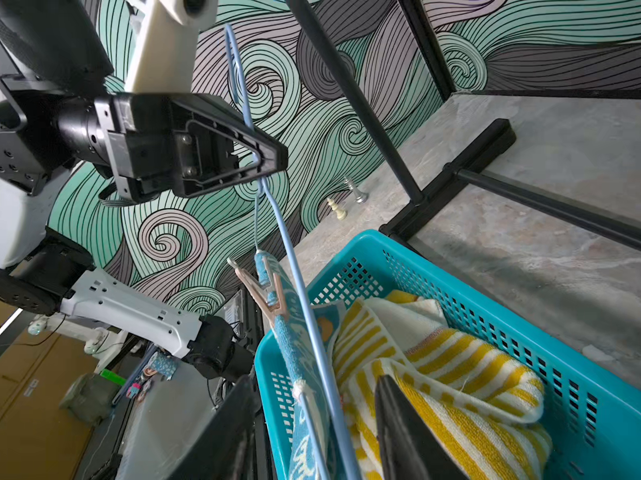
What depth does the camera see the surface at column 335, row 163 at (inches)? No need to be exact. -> 30 in, roughly.
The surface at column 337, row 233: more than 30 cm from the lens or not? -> Yep.
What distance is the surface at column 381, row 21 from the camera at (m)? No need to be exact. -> The surface at column 381, row 21 sits about 0.65 m away.
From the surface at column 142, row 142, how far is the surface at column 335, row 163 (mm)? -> Estimated: 629 mm.
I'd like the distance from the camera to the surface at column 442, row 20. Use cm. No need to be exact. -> Around 65 cm.
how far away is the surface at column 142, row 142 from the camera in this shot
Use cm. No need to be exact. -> Around 17 cm.
